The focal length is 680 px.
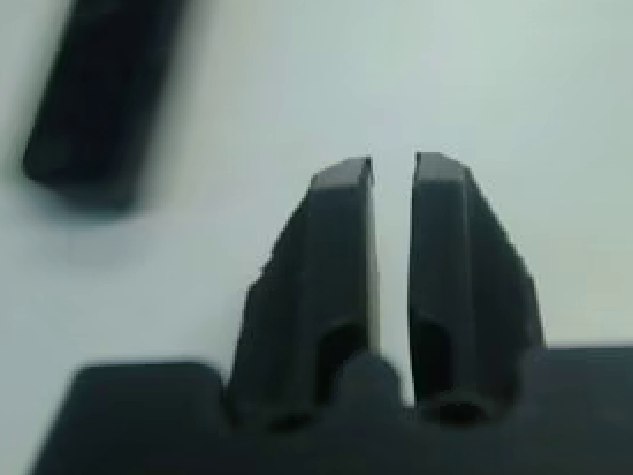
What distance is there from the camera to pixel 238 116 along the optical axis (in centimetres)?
17.4

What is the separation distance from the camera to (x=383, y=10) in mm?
181

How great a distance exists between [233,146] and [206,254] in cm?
2.8

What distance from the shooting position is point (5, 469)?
0.15 metres

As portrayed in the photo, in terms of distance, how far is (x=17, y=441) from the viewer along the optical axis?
0.15 m

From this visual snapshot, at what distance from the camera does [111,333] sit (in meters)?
0.16

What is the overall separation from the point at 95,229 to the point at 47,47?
5.3 cm

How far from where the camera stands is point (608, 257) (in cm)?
15.0

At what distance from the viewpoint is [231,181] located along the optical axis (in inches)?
6.61

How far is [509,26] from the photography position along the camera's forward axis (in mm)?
175

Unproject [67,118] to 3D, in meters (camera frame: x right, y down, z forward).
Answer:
(-0.059, -0.028, 0.168)

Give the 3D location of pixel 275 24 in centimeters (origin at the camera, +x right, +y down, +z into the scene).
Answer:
(-1.1, -5.7, 18.3)

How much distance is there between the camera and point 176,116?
17.6cm

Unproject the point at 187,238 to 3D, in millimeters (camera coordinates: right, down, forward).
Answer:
(-30, 0, 164)
